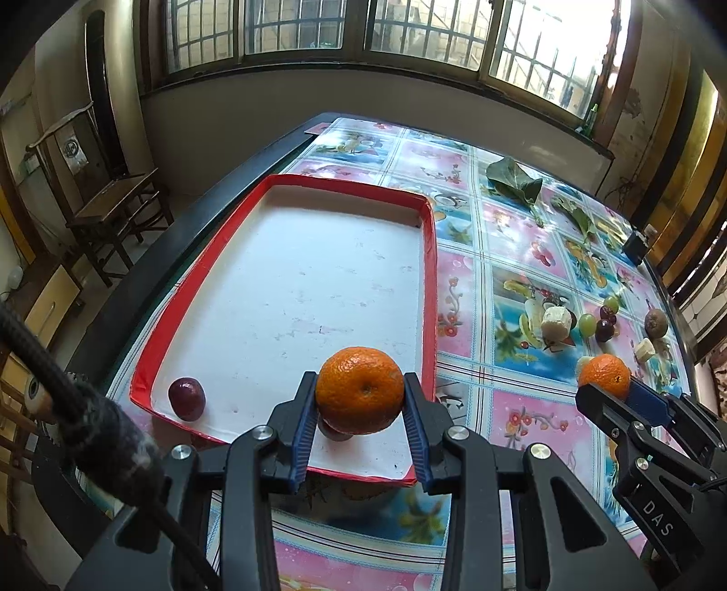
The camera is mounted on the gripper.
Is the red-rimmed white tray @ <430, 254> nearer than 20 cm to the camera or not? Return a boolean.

false

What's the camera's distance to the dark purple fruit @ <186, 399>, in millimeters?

151 mm, roughly.

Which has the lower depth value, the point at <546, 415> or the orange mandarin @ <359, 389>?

I'd say the orange mandarin @ <359, 389>.

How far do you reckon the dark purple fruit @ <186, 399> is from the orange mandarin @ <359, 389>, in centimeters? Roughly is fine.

Around 13 cm, point to point.

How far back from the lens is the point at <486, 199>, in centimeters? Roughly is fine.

The point at <486, 199> sits about 39 cm away.

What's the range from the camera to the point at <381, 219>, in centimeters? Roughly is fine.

Its depth is about 31 cm.

